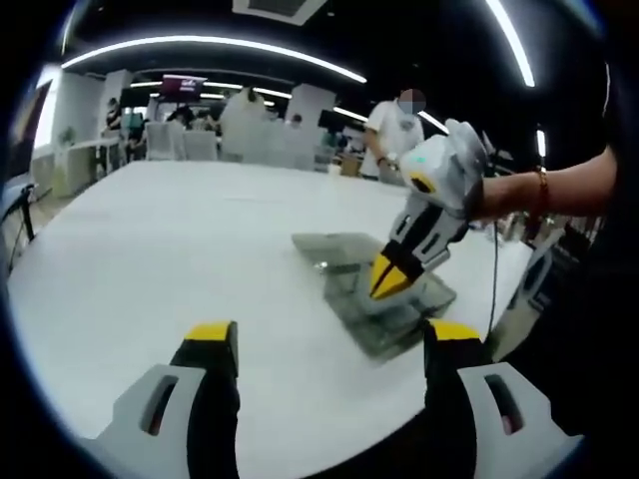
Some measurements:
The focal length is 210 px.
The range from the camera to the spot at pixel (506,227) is 36.6 in.
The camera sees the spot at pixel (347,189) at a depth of 39.4 in.
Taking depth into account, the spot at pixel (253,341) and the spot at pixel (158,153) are 96.2 in apart.
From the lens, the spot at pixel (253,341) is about 7.4 in away.
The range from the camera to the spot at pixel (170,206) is 16.0 in.
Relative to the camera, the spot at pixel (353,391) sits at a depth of 6.3 in.
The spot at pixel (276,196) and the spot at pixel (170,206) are 12.8 in apart.
